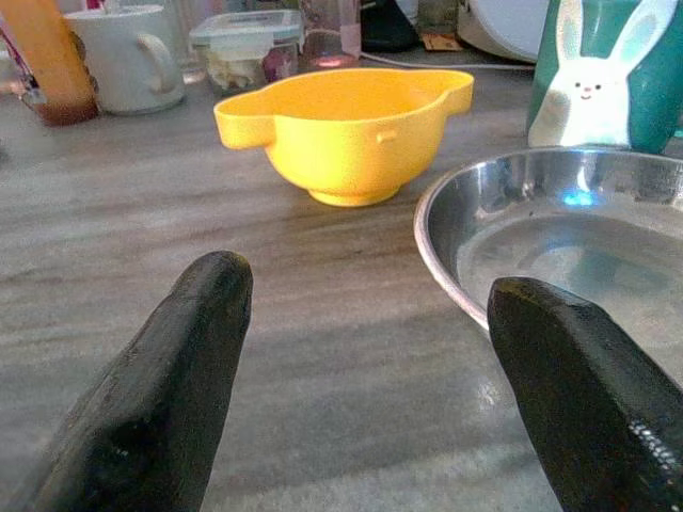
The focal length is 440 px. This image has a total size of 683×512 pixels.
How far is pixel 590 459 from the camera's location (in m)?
0.065

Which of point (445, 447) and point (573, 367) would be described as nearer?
point (573, 367)

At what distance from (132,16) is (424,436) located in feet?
1.357

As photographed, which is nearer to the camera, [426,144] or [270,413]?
[270,413]

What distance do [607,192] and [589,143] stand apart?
0.038 metres

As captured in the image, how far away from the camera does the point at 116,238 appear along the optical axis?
0.721 ft

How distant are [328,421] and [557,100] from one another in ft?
0.703

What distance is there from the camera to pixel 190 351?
0.214ft

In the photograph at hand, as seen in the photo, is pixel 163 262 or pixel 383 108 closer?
pixel 163 262

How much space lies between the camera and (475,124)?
324 millimetres

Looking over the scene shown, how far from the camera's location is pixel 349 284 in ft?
0.589

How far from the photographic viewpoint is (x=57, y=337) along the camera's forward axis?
0.162 meters

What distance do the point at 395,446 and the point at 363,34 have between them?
0.560 meters

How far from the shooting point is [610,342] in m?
0.067

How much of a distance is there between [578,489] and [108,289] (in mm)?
183

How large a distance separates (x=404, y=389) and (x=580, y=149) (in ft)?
0.514

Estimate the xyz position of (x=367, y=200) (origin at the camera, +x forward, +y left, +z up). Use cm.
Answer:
(23.1, -1.3, 2.9)

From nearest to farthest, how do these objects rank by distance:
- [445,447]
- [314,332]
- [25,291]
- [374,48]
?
[445,447] → [314,332] → [25,291] → [374,48]

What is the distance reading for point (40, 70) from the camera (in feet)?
1.248

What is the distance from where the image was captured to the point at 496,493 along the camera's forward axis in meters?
0.109

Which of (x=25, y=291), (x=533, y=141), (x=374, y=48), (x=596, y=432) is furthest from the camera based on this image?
(x=374, y=48)

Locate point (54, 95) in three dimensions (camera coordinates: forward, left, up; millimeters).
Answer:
(393, 264, 144)

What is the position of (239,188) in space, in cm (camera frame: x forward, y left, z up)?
(25.9, 6.2, 3.9)
